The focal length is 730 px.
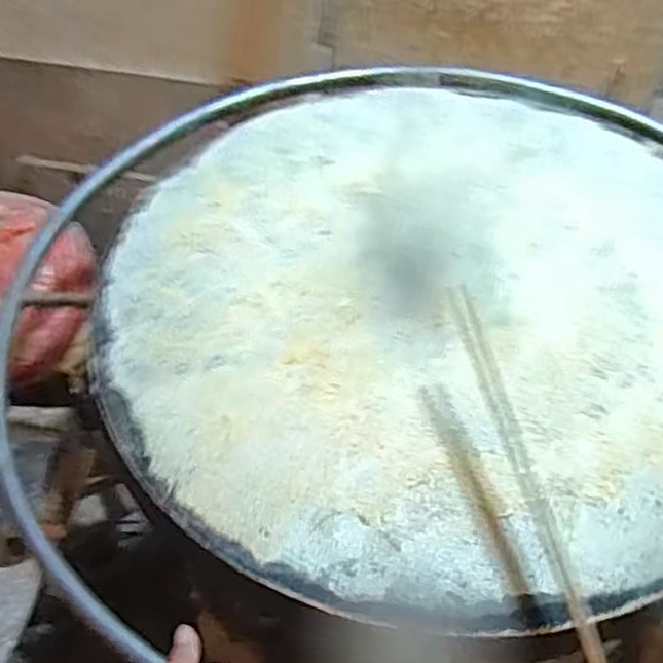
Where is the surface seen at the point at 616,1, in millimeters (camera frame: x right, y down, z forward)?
(347, -382, 1017)

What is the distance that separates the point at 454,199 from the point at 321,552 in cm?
40.1

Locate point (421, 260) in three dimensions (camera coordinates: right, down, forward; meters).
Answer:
(0.085, -0.057, 0.724)

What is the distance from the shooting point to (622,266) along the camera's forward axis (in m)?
0.735

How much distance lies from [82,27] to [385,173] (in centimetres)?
65.5

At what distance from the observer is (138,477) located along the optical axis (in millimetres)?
578

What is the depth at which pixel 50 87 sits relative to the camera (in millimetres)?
1280

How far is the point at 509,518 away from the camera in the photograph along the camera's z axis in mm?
552

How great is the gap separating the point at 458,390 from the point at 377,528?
148 millimetres

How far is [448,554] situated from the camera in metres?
0.533

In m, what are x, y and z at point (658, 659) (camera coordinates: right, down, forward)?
(0.448, 0.449, 0.929)

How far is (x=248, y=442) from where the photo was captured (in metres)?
0.596

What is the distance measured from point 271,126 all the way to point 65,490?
1.520 ft

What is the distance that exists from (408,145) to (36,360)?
0.507m

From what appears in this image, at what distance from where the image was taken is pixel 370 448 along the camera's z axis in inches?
23.34

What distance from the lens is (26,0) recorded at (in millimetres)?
1197

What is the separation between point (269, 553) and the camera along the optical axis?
0.532 m
